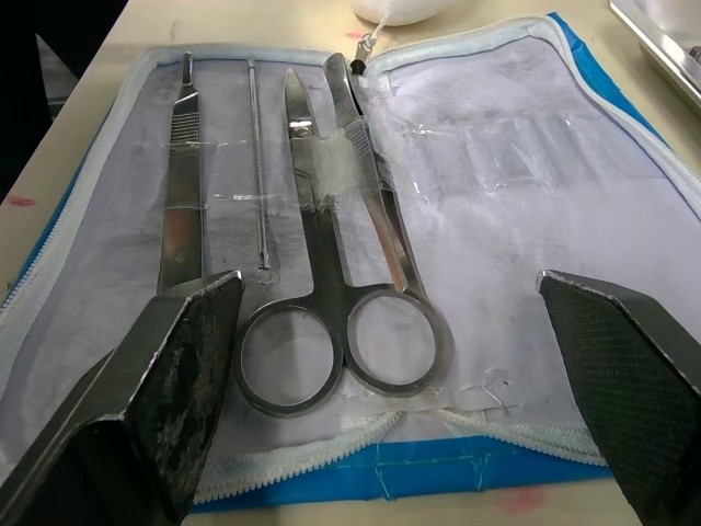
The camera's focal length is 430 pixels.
Measure point (487, 420) to the thin probe seen at (259, 164), straight line.
Just about 8.9 cm.

Please identify which of point (112, 99) and the thin probe seen at (259, 164) is nearest the camera.
Looks like the thin probe seen at (259, 164).

Work out how far point (275, 503) is from the camera's viewpoint.
7.5 cm, roughly.

How far into the scene is point (432, 122), counting from the camera?
Roughly 13.5 cm.

Guess how far point (617, 350) is from the lens.
Maybe 7.2 cm.

Please compute the straight-line distance between point (275, 503) and point (617, 350).
Estimated: 6.5 cm.

